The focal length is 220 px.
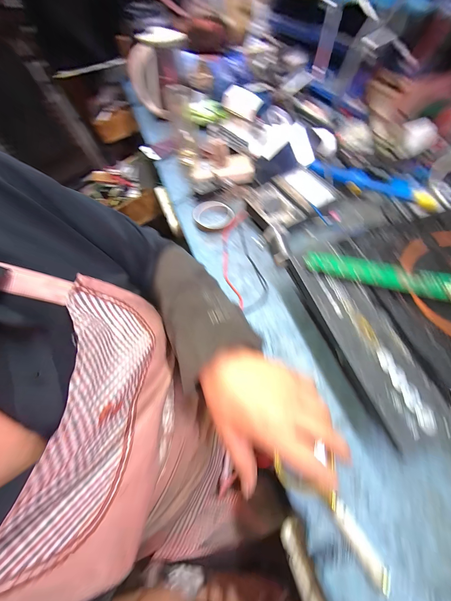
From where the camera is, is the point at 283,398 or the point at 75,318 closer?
the point at 75,318

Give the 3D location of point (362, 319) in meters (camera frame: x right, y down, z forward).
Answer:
(0.180, 0.025, 0.286)

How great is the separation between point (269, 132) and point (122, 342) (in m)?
0.64

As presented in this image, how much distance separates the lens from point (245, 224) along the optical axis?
492 mm

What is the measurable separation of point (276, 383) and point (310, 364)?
0.12m

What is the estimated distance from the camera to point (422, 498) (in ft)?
0.80

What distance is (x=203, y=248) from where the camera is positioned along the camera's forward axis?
46.3cm

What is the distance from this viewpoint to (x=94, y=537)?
0.569 ft

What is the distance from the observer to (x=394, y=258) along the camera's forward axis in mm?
333

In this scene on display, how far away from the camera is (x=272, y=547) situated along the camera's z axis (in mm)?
420

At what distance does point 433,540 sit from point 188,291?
0.37m

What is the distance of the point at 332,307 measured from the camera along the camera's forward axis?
0.983 feet

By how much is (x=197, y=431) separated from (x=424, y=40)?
2.565ft

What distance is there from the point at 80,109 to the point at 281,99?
1.46 meters

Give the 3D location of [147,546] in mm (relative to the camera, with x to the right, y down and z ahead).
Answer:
(-106, 334, 296)

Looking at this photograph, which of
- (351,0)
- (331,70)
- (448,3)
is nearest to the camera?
(448,3)

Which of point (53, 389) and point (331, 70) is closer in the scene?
point (53, 389)

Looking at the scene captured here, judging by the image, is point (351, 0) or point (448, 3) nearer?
point (448, 3)

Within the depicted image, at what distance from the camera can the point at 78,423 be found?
160mm

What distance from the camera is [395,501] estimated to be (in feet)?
0.80

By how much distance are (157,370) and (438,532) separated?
346 millimetres

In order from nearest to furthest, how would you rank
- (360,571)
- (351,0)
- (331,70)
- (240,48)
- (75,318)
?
(75,318), (360,571), (351,0), (331,70), (240,48)

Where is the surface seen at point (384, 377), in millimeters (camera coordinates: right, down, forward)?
(184, 89, 252)
